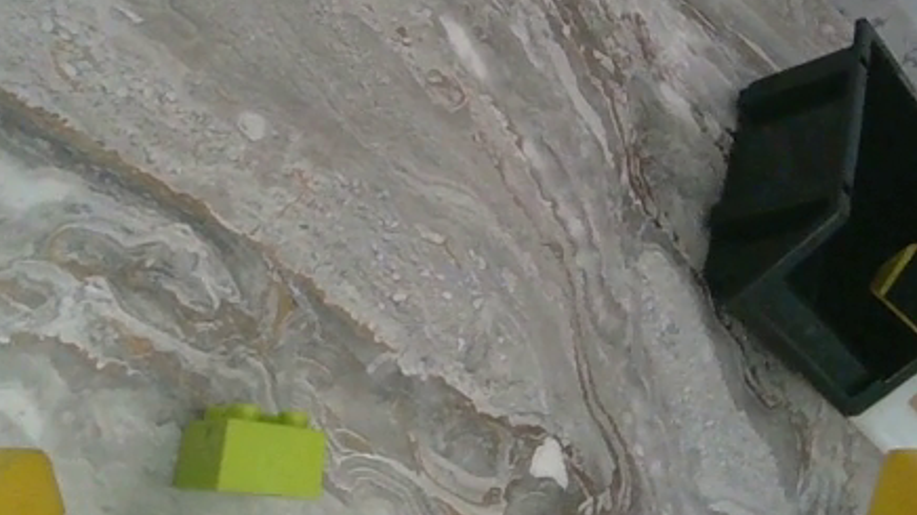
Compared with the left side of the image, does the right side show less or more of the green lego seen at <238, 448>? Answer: Less.
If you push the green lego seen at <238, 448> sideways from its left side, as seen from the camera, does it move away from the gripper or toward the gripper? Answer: Toward the gripper.
